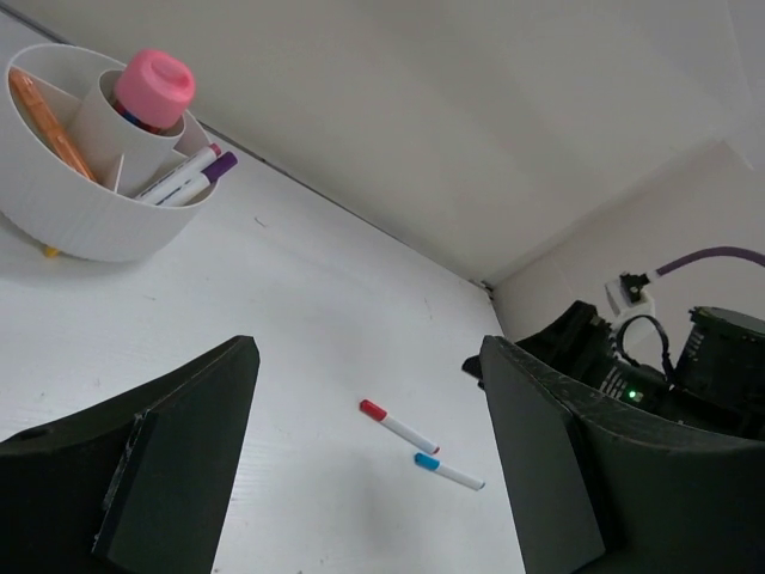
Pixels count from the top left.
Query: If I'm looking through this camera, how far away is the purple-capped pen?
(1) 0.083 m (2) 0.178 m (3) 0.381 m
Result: 3
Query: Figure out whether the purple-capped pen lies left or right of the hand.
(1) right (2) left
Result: 2
